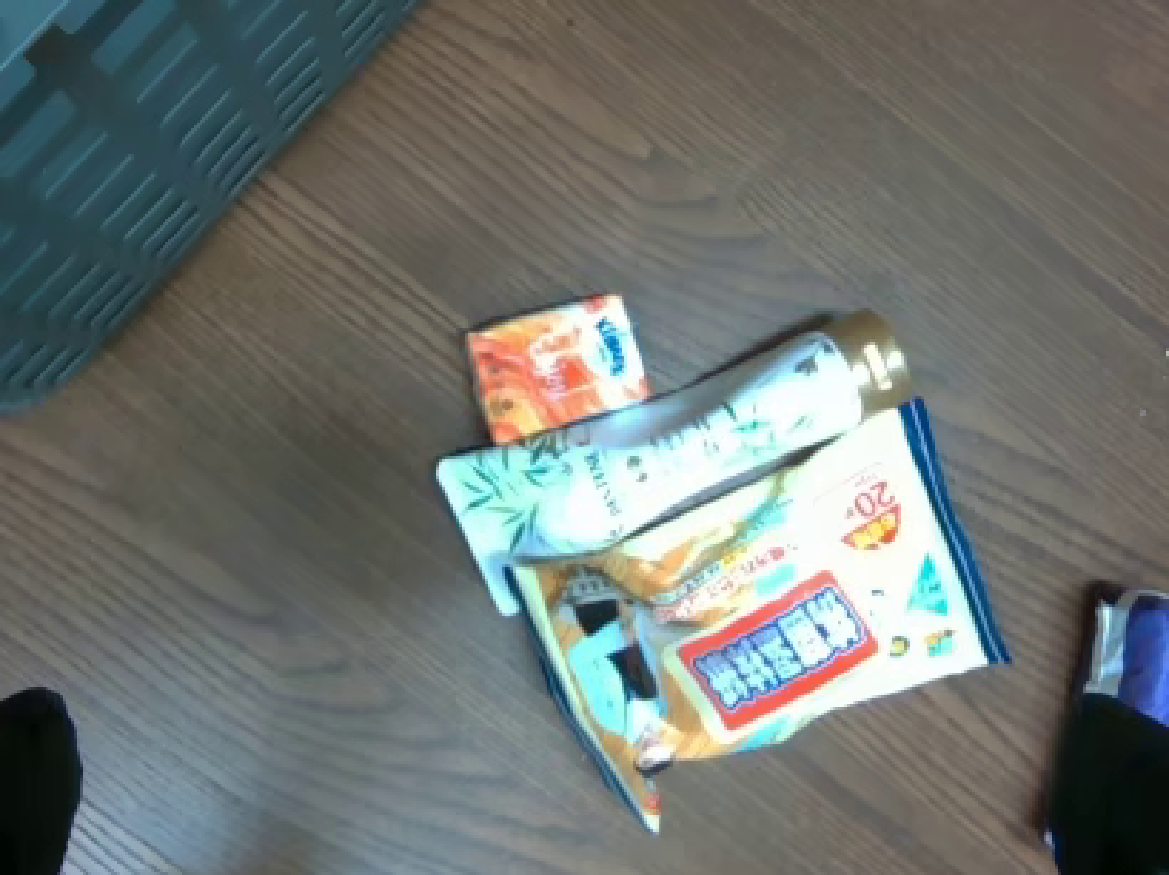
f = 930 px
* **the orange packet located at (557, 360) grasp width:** 0.050 metres
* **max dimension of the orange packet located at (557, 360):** 0.075 metres
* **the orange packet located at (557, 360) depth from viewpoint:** 0.416 metres
